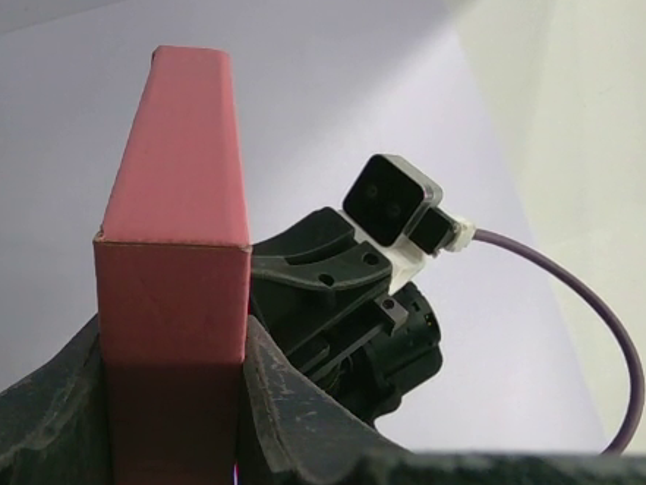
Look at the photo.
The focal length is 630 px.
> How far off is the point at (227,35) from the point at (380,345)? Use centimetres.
About 62.1 cm.
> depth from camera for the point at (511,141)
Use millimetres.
1074 mm, roughly.
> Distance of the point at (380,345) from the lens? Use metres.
I'd estimate 0.397 m.
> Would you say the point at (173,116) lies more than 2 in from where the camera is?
yes
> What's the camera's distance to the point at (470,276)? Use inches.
Maybe 37.5 in.
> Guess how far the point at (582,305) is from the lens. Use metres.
Depth: 1.047 m.
